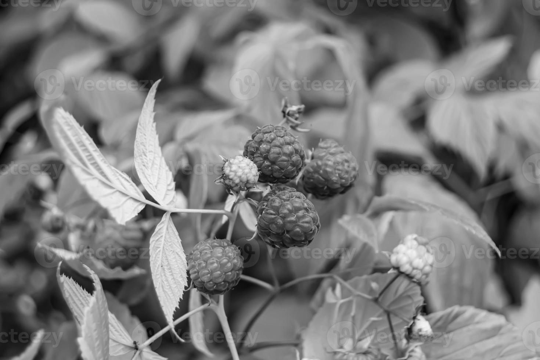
Measure how far the pointed leaf near x=427, y=208 and the dark ripe raspberry near x=287, y=218 are from each other. (Unit: centimetres) A rough figure will do. Somewhere around 5 centimetres.
Planning a pinch grasp: is the dark ripe raspberry near x=287, y=218 narrower than the 0.71 centimetres finger gap? Return a boolean. false
the depth at the dark ripe raspberry near x=287, y=218 (centimetres)? A rough figure will do. Around 15 centimetres.
